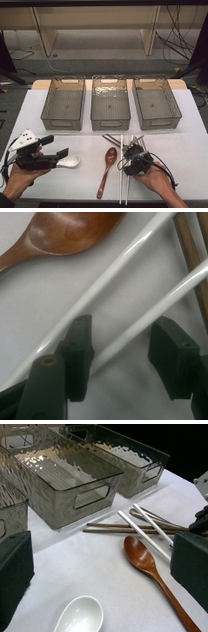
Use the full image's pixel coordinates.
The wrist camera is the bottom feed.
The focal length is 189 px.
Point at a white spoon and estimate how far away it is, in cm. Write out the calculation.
Pixel: (79, 615)
Edges: (62, 613), (102, 613)
Size in the image = 102 - 62 = 40 px
Physical size ≈ 4.4 cm
Distance from the camera = focal length · physical size / size in the image = 189 · 4.4 / 40 = 20.8 cm
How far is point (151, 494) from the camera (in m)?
0.463
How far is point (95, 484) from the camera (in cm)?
30.5
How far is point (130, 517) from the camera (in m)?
0.375
